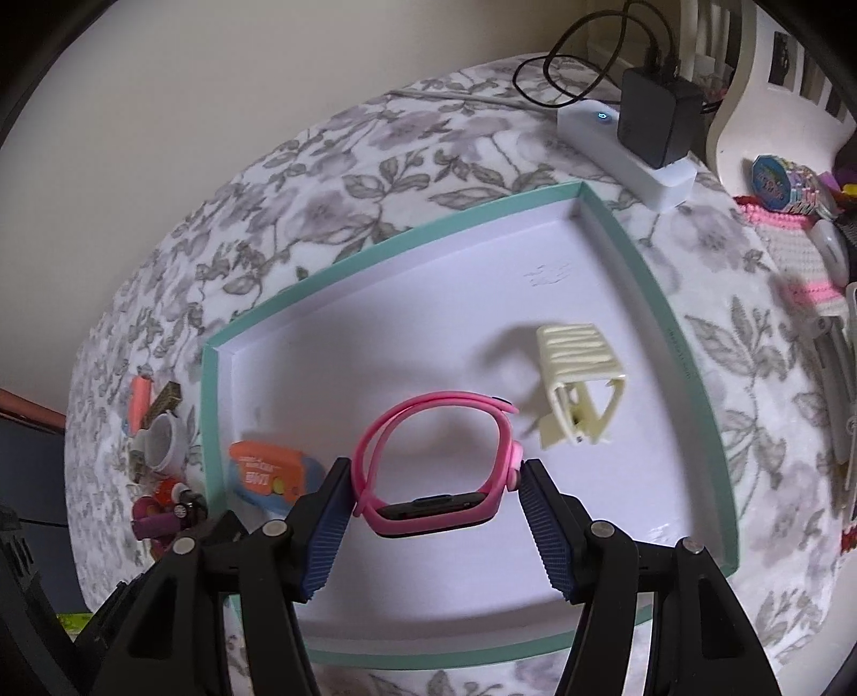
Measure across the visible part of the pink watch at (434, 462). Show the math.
Actual size ≈ 6.2 cm
Edges: (351, 473), (522, 451)
Size in pixels = √((522 − 351)² + (473 − 451)²) = 172 px
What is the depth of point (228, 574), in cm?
5.8
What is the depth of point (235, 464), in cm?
18.2
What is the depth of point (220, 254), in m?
0.289
